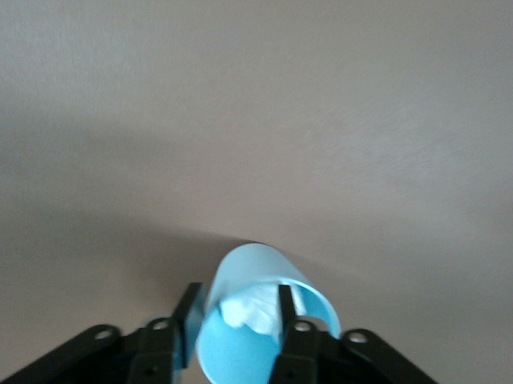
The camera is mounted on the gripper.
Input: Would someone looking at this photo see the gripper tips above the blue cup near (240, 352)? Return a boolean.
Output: True.
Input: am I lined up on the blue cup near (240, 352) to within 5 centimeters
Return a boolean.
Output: True
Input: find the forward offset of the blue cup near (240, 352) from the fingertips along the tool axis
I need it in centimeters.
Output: 1.7 centimeters.
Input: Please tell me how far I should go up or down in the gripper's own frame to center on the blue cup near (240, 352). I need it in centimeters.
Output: Down: 3.3 centimeters.
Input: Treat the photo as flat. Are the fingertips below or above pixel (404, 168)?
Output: Below.
